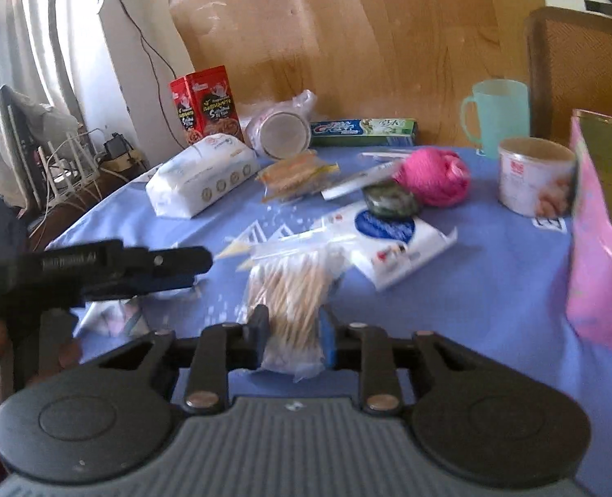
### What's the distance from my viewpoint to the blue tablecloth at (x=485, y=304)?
164 millimetres

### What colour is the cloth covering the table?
Blue

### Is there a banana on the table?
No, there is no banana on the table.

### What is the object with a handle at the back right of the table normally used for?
Holding drinks

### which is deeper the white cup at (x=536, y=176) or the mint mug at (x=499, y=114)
The mint mug

